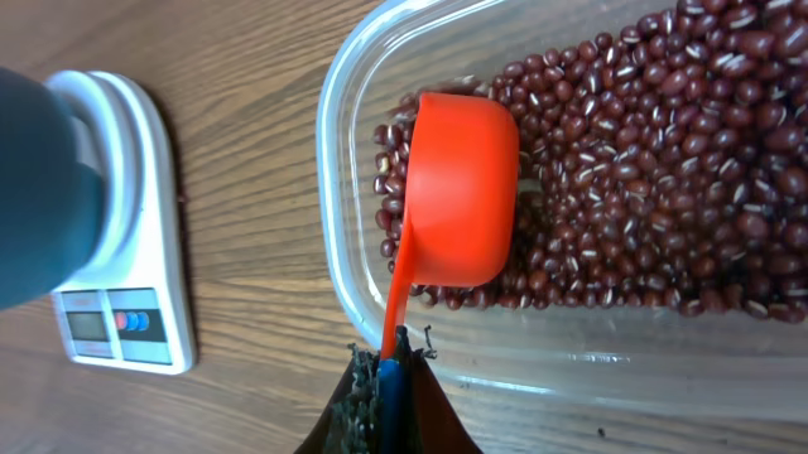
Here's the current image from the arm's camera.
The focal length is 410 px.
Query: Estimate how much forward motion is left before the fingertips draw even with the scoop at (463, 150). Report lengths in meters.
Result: Approximately 0.044 m
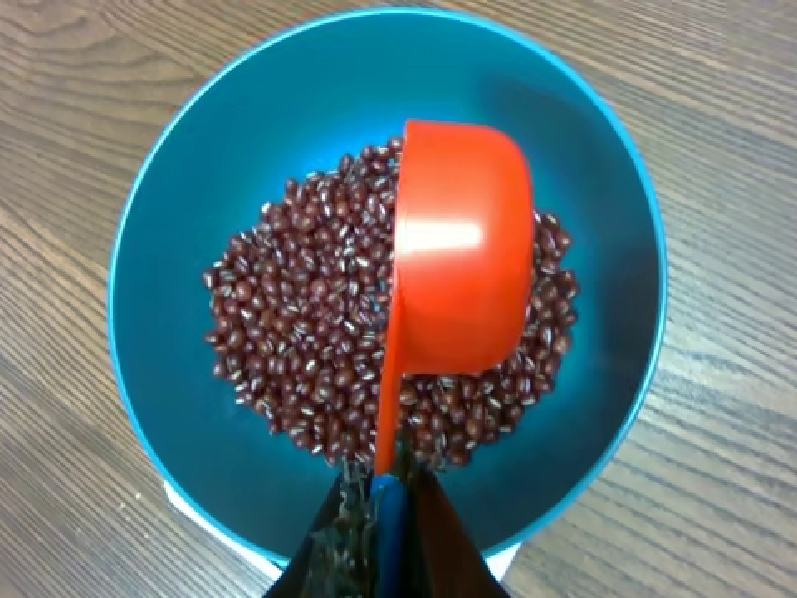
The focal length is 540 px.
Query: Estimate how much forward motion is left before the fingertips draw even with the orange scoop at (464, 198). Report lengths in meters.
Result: Approximately 0.037 m
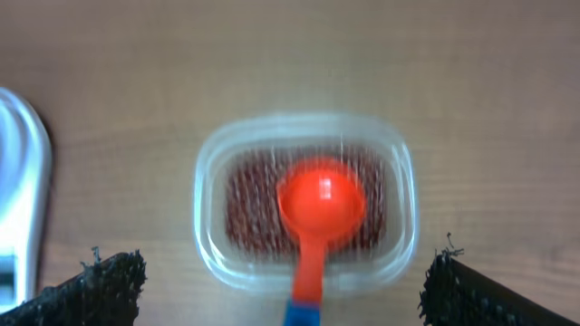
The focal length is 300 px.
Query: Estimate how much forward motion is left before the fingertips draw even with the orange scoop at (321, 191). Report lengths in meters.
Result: Approximately 0.126 m
